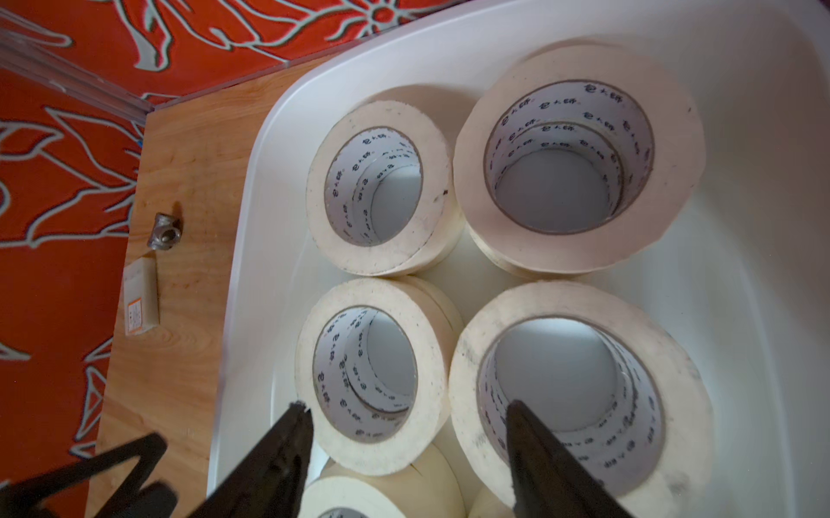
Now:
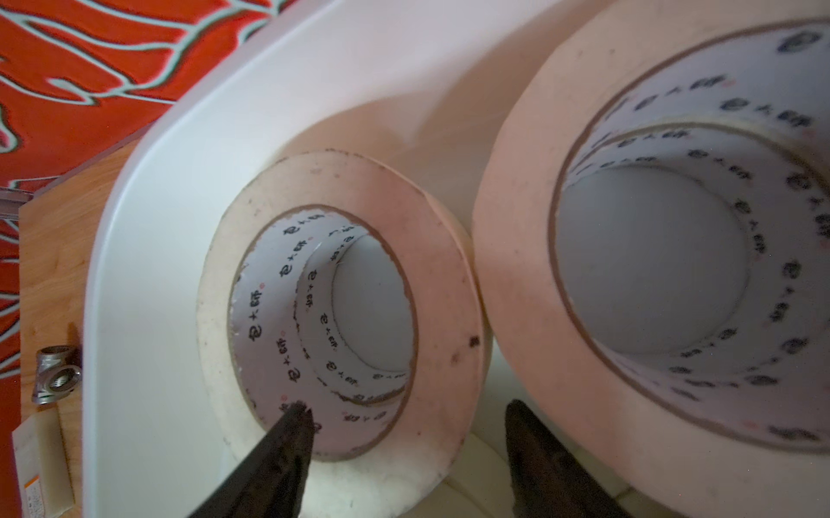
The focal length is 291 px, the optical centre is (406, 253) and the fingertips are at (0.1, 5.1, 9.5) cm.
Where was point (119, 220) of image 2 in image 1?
[273, 124]
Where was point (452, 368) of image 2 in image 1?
[433, 203]
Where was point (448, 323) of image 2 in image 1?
[436, 184]
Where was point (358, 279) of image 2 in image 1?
[387, 196]
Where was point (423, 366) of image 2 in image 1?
[421, 202]
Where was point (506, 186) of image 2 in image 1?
[472, 128]
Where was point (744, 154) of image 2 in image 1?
[598, 143]
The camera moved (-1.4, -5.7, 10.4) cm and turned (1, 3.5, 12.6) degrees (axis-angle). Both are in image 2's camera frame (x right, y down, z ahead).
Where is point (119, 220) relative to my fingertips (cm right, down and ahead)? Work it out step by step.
Same point in image 1: (273, 124)
Lens distortion: small
Without the rotation = (273, 124) rotated by (-1, -3.5, -12.6) degrees = (227, 161)
Parallax in x = 227 - 119 = 108 px
Pixels from centre = 227 - 406 = -179 px
Depth = (focal length · move right - pixels from centre · move ahead) / parallax = (291 · (-1.4) - (-179) · 10.4) / 108 = (-407.4 - (-1861.6)) / 108 = 1454.2 / 108 = 13.5 cm
Right of the camera = (x - centre x) · depth / focal length = (119 - 406) · 13.5 / 291 = -13.3 cm
Down from the camera = (y - centre y) · depth / focal length = (220 - 253) · 13.5 / 291 = -1.5 cm
Offset = (right, down, depth) - fingertips = (-13.3, -1.5, 13.5) - (0.1, 5.1, 9.5) = (-13.4, -6.6, 4.0) cm
Would the fingertips close on that exact spot? no
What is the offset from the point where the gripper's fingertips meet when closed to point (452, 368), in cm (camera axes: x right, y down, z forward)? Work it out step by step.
Same point in image 1: (433, 203)
Lens distortion: small, but non-square pixels can throw off triangulation
Depth ≈ 8.3 cm
Right of the camera ≈ 1.3 cm
Down from the camera ≈ 3.1 cm
Offset = (right, down, depth) - fingertips = (1.3, 3.1, 8.3) - (0.1, 5.1, 9.5) = (1.2, -2.0, -1.2) cm
Would the fingertips close on that exact spot? no
